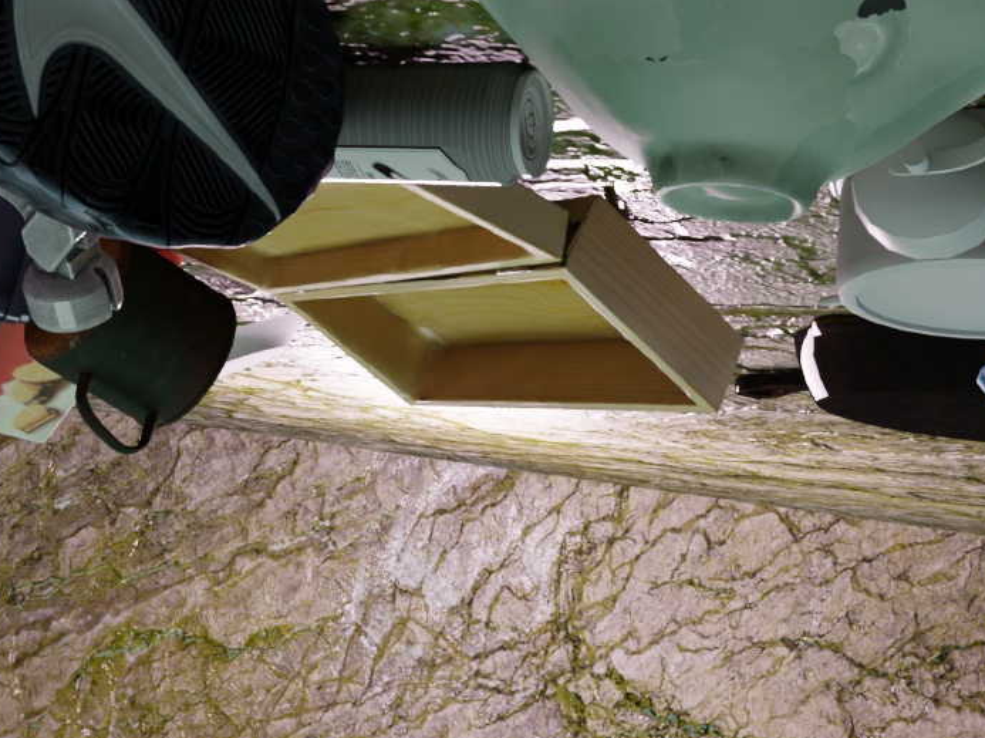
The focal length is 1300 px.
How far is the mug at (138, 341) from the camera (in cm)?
69.0
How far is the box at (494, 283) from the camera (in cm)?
67.1
